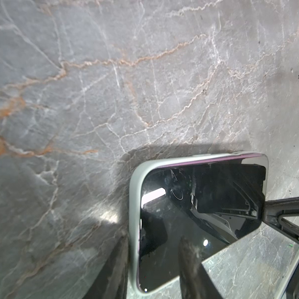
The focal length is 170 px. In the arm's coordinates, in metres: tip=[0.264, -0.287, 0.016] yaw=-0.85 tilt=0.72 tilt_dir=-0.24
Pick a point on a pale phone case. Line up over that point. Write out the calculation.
Pale phone case: pixel (135, 207)
Going straight down, the gripper lands at: (147, 242)
Offset right in the image ≈ -0.008 m
Offset up in the image ≈ 0.021 m
Image right, in the arm's axes = (cos(yaw), sin(yaw)) = (cos(-0.85), sin(-0.85)) = (0.660, -0.751)
Image up, in the arm's axes = (-sin(yaw), cos(yaw)) = (0.751, 0.660)
Move = offset right * image right + offset up * image up = -0.008 * (0.660, -0.751) + 0.021 * (0.751, 0.660) = (0.010, 0.020) m
Goal = tip + move = (0.264, -0.287) + (0.010, 0.020) = (0.274, -0.267) m
Distance to move = sqrt(0.010^2 + 0.020^2) = 0.022 m
Lined up to begin with (within 0.02 m)? 0.022 >= 0.02, so no
